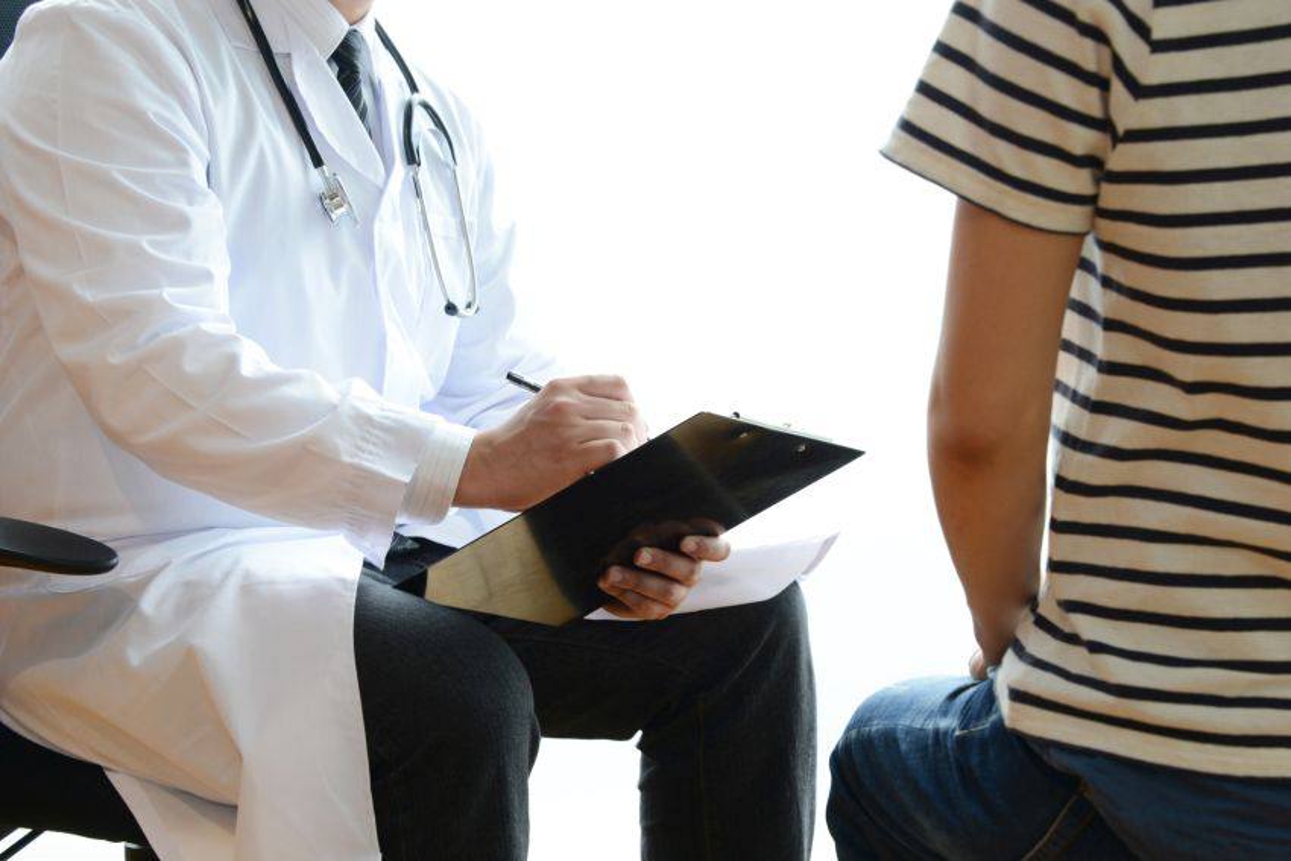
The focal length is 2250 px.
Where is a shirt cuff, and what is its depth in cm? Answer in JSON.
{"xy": [438, 476], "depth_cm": 153.8}
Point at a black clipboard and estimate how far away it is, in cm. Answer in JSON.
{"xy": [632, 517], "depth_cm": 148.8}
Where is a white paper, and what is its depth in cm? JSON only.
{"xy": [751, 576], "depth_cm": 166.8}
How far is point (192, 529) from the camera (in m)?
1.600
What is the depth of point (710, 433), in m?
1.393
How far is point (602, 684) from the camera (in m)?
1.691
